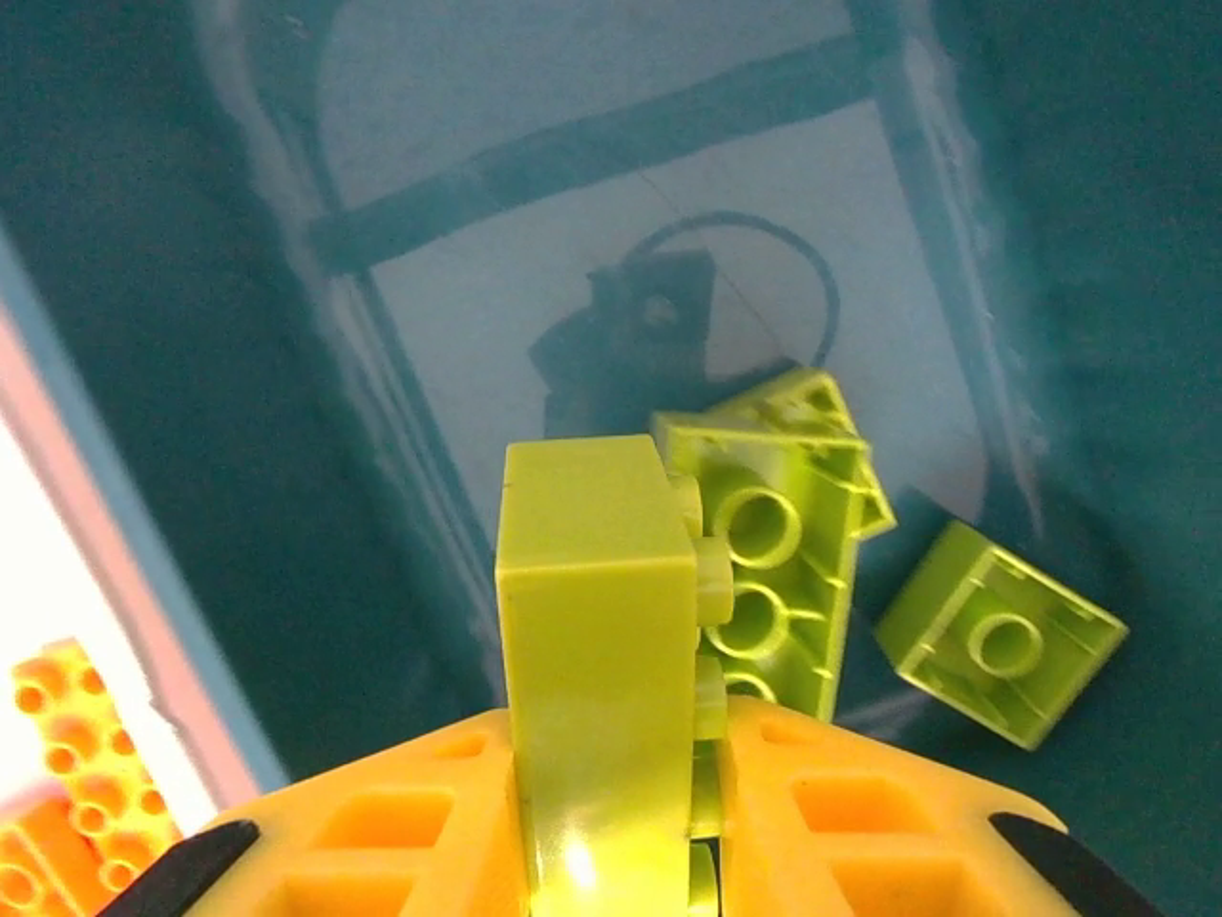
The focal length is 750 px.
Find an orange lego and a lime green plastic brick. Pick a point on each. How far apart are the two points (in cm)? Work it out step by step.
Orange lego: at (121, 812), depth ≈ 17.3 cm
Lime green plastic brick: at (982, 631), depth ≈ 14.6 cm
Gap across the image ≈ 19.5 cm
Depth gap = 17.3 − 14.6 = 2.7 cm
Distance = √(gap across the image² + depth gap²) = √(19.5² + 2.7²) = 19.7 cm
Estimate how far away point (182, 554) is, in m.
0.11
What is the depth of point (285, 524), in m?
0.13
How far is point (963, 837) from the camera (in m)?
0.06
